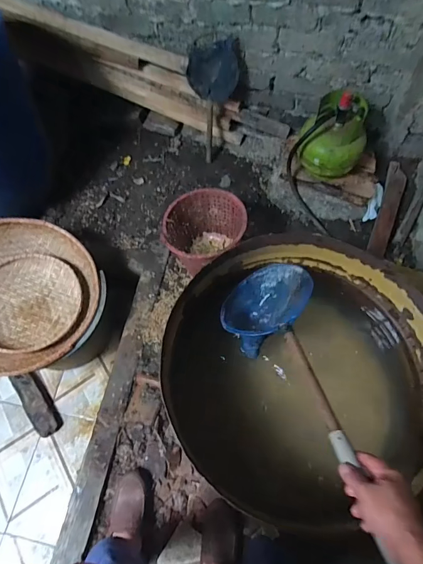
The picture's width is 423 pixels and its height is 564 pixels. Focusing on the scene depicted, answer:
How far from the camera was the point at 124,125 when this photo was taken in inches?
69.16

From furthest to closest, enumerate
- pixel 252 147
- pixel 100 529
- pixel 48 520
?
1. pixel 252 147
2. pixel 48 520
3. pixel 100 529

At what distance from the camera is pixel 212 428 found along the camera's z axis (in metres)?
0.982

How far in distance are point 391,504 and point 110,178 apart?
1617mm

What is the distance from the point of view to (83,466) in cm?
120.0

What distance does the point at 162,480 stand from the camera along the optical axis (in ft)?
3.894

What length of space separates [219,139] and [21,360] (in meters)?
1.244

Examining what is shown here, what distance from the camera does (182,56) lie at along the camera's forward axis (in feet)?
4.922

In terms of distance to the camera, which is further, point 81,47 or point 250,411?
point 81,47

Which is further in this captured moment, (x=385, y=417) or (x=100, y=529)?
(x=100, y=529)

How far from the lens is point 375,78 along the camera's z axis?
1.375m

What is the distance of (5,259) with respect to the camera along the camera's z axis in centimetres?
135.0

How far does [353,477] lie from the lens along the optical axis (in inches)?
20.19

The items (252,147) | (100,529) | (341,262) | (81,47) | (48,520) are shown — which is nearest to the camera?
(341,262)

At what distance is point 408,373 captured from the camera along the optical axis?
86.3cm

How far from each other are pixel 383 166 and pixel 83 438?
1709 mm

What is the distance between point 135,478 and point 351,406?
70.1 centimetres

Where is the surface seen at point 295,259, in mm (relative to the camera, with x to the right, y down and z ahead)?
(216, -57, 937)

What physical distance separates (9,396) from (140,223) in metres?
0.906

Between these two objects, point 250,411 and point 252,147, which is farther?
point 252,147

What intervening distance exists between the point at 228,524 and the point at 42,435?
0.744 metres

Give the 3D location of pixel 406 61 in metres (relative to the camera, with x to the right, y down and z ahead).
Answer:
(0.690, -0.779, 1.298)

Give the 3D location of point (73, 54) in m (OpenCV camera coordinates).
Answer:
(-0.578, -0.950, 1.530)
